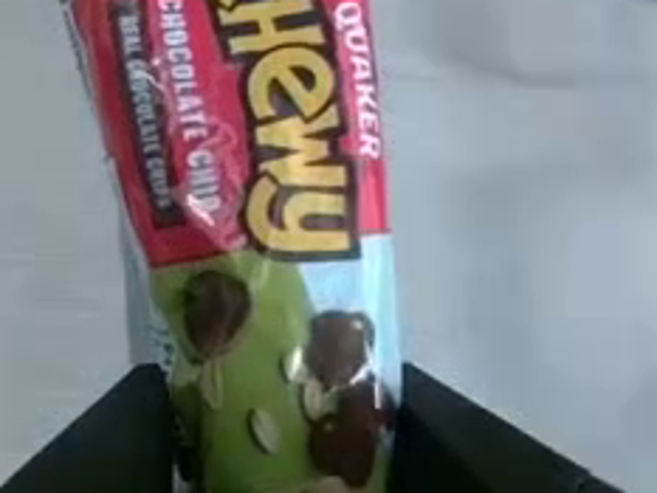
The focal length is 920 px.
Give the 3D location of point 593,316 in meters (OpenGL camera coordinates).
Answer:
(0.073, -0.020, -0.271)

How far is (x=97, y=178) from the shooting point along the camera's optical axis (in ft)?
0.741

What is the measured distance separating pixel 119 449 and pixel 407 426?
28mm

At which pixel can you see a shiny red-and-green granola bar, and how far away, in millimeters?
(260, 269), 88 millimeters

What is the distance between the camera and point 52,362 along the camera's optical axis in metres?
0.217

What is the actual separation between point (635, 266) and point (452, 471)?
214 millimetres

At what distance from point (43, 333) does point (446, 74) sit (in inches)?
5.23

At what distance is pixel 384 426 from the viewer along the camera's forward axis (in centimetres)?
9.2

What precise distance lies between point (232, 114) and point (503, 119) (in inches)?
7.52

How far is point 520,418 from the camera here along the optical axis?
0.852 feet

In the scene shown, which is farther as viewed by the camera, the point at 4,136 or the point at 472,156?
the point at 472,156

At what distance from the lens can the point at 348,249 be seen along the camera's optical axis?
0.090 meters

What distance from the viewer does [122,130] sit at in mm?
89

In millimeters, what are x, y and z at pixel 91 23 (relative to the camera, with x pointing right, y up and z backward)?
(-24, 23, -89)

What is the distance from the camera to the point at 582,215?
274 mm

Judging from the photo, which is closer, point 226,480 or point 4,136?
point 226,480

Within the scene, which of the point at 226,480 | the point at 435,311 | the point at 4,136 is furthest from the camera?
the point at 435,311

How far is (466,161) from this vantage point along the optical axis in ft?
0.864
